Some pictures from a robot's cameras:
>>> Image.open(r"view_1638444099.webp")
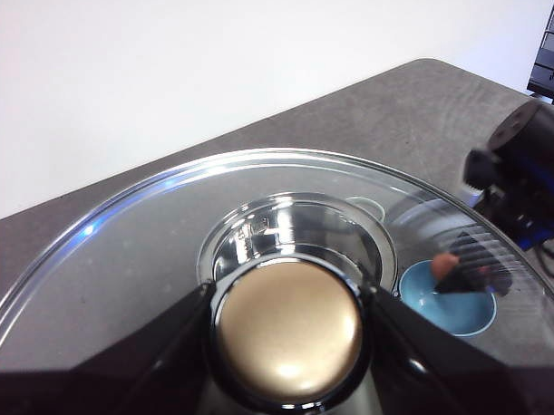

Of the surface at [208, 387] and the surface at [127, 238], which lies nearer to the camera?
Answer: surface at [208, 387]
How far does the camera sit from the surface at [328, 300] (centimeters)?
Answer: 10.7
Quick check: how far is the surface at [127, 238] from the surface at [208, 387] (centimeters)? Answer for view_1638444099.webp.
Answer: 9.5
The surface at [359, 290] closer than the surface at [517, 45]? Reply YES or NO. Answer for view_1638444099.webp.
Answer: YES.
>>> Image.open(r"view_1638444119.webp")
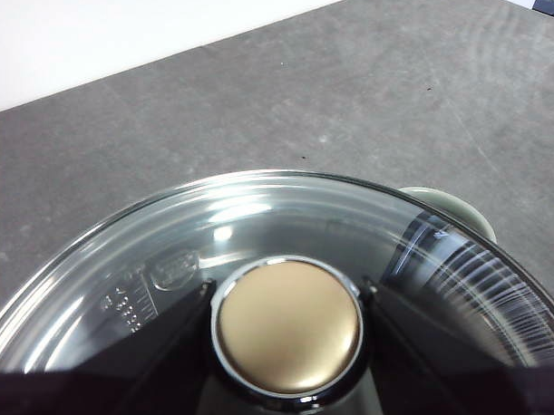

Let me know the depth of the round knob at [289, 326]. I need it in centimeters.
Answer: 10.6
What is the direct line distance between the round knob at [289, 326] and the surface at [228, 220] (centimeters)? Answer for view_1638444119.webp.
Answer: 10.9
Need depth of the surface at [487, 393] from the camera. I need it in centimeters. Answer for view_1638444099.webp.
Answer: 6.0
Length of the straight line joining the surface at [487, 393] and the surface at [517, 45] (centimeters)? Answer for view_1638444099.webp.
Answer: 167.6
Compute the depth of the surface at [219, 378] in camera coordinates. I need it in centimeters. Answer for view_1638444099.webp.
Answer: 10.2
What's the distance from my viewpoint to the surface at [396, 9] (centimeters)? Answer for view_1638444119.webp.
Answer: 71.2
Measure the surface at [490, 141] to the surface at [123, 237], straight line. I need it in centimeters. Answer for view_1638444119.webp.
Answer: 42.6
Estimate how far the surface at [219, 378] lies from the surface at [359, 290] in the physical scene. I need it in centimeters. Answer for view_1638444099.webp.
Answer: 4.5
